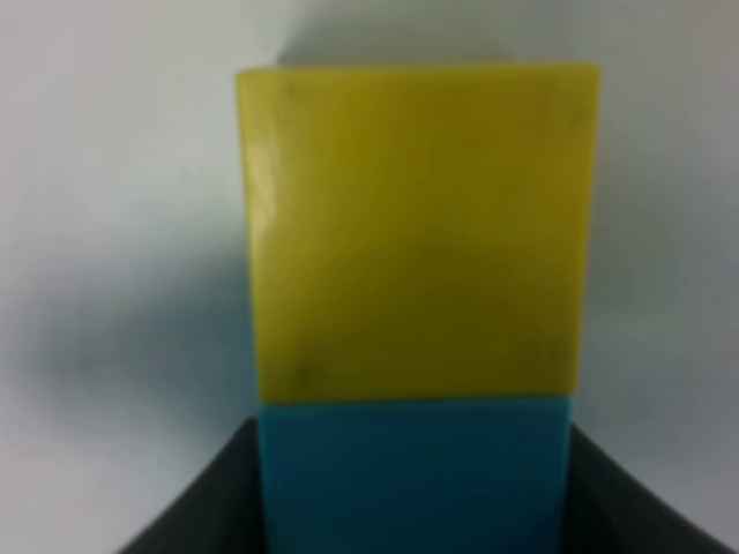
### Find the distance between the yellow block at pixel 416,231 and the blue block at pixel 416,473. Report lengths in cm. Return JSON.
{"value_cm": 3}

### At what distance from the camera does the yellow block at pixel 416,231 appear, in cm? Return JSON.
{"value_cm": 9}

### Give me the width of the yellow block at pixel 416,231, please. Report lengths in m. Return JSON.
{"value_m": 0.04}

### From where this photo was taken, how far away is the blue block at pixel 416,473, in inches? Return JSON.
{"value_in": 4}

